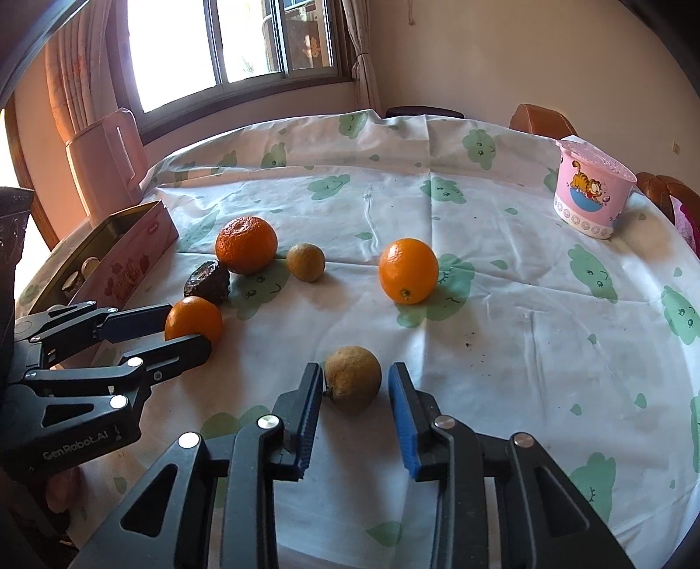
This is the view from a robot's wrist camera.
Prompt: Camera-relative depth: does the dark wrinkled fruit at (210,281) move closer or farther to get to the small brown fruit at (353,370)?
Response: closer

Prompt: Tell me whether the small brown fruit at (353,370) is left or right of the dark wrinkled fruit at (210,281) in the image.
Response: right

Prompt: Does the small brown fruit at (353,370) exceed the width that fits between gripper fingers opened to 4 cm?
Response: no

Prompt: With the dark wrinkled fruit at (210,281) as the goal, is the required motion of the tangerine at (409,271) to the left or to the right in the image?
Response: left

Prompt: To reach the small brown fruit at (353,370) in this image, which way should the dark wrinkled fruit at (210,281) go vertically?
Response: down

